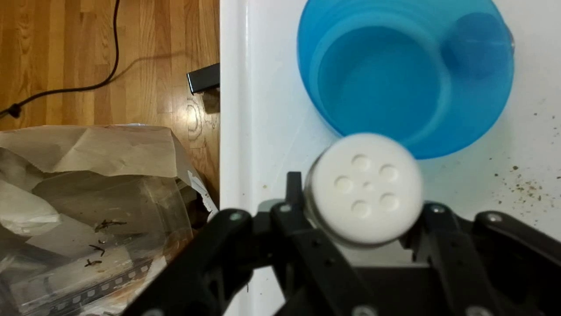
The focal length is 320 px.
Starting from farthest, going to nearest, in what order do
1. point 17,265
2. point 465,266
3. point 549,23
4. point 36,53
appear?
point 36,53
point 17,265
point 549,23
point 465,266

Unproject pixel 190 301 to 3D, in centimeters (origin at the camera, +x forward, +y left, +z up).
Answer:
(8.1, 2.3, -3.6)

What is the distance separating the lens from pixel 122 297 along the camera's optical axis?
0.369 metres

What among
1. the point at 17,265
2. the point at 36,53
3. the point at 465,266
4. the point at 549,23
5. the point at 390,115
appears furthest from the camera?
the point at 36,53

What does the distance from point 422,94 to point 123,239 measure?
1.222ft

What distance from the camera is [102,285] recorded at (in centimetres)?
37.9

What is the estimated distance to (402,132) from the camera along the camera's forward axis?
0.212 meters

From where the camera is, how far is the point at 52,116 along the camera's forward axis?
1201 mm

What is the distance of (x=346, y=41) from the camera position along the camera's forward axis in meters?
0.217

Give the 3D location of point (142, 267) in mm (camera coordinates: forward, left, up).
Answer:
(404, 177, -137)

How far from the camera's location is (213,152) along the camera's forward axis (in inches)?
46.68

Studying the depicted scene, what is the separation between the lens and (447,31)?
0.684 ft

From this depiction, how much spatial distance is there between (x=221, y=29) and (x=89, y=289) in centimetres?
33.9

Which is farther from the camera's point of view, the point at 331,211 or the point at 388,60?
the point at 388,60

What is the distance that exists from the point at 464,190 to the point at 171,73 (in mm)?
1201

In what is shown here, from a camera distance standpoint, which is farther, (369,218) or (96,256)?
(96,256)

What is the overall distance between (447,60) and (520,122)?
2.66 inches

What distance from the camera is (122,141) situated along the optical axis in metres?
0.409

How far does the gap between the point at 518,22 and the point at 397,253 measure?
7.42 inches

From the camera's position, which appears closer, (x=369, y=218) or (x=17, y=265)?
(x=369, y=218)

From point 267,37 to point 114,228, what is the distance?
30.4 centimetres

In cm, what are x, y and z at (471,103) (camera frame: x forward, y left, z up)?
(19.2, -11.2, 3.3)

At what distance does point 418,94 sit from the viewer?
0.216 meters
